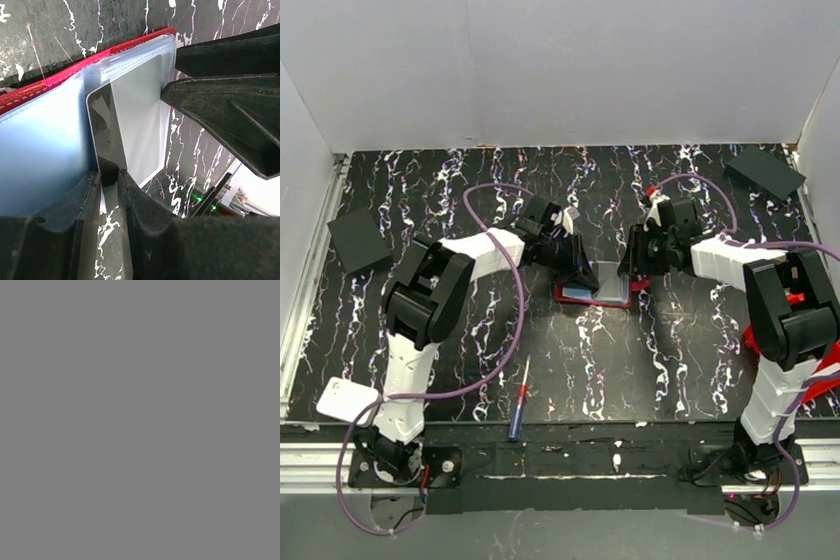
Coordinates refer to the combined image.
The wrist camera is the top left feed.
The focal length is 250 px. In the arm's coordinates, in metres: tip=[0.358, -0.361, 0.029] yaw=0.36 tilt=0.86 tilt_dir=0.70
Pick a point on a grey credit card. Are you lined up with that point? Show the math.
Grey credit card: pixel (105, 124)
Spot straight below the gripper: (93, 163)
Offset right in the image ≈ -0.007 m, after correcting for the viewing angle (in raw pixels, the point is right of the landing spot)
Offset up in the image ≈ 0.037 m
Image right, in the arm's axes = (cos(yaw), sin(yaw)) = (cos(0.36), sin(0.36)) = (0.936, 0.352)
Image up, in the arm's axes = (-sin(yaw), cos(yaw)) = (-0.352, 0.936)
Move = offset right · image right + offset up · image up = -0.007 · (0.936, 0.352) + 0.037 · (-0.352, 0.936) = (-0.020, 0.032) m
Goal = tip + move = (0.358, -0.361) + (-0.020, 0.032) = (0.338, -0.329) m
Distance to move = √((-0.020)² + 0.032²) = 0.038 m
Lined up (within 0.02 m)? 0.038 ≥ 0.02, so no
